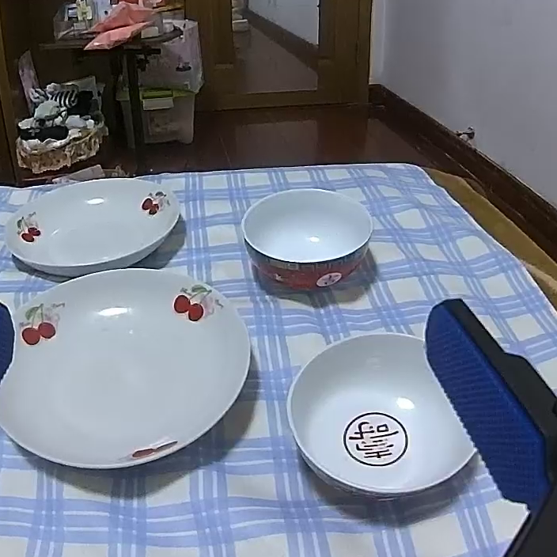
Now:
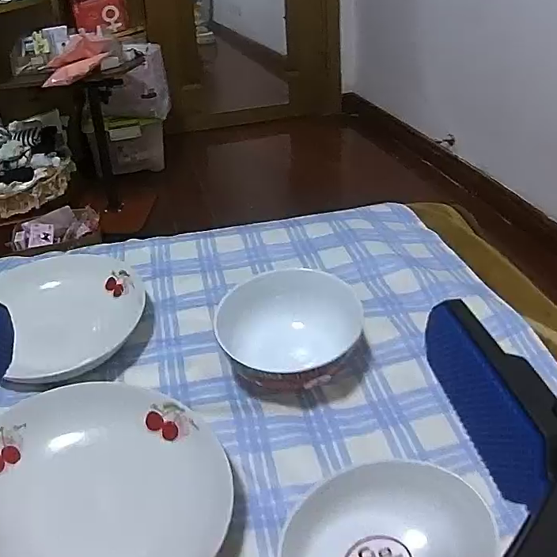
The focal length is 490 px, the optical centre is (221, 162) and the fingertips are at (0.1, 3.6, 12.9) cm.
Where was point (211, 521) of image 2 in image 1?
[226, 386]
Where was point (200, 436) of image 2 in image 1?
[223, 314]
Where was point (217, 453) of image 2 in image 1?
[238, 329]
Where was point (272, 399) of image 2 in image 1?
[288, 297]
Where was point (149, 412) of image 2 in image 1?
[178, 296]
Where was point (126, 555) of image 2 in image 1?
[145, 416]
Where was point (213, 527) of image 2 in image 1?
[228, 389]
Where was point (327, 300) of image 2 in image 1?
[341, 216]
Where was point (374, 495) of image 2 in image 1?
[373, 373]
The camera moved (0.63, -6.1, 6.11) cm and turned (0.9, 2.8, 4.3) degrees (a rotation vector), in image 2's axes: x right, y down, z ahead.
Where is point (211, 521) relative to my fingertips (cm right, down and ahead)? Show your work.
In image 1: (226, 386)
Lens distortion: too large to triangulate
Estimated depth: about 22.9 cm
Right of the camera: about -0.6 cm
Down from the camera: about 21.0 cm
From the fingertips = (right, down, depth) - fingertips = (-0.6, 21.0, 22.9) - (0.1, 3.6, 12.9) = (-0.7, 17.4, 10.0) cm
Would closing now pinch that exact spot? no
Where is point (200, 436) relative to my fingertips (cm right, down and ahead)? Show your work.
In image 1: (223, 314)
Lens distortion: too large to triangulate
Estimated depth: about 28.1 cm
Right of the camera: about -1.4 cm
Down from the camera: about 17.8 cm
From the fingertips = (right, down, depth) - fingertips = (-1.4, 17.8, 28.1) - (0.1, 3.6, 12.9) = (-1.5, 14.2, 15.2) cm
Would closing now pinch that exact spot? no
